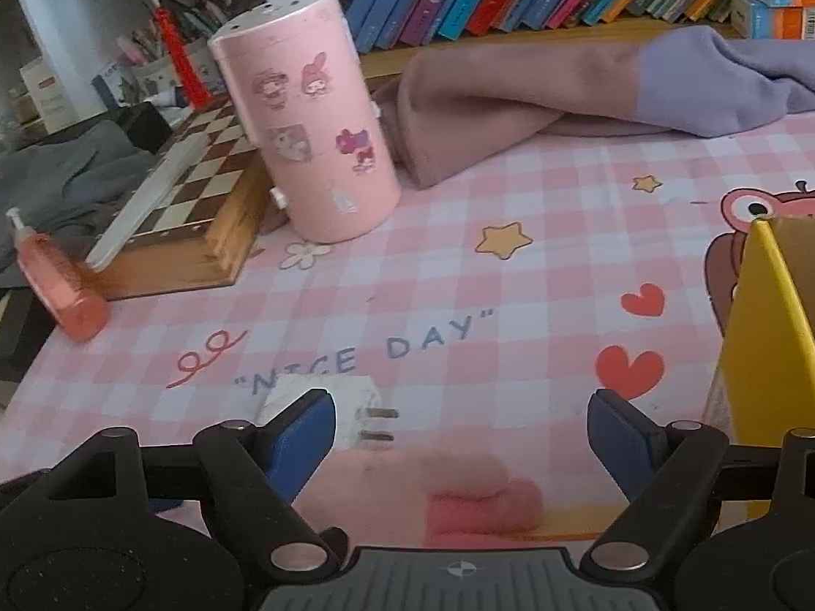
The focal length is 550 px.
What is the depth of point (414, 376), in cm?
28.0
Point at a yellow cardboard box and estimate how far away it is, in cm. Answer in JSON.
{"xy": [777, 338], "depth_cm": 13.0}
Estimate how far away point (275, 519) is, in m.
0.062
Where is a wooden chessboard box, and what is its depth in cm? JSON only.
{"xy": [192, 213], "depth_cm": 36.6}
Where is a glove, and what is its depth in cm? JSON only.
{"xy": [433, 491], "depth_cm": 21.5}
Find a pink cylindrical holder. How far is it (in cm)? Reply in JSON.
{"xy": [305, 126], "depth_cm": 31.9}
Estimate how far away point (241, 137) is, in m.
0.448
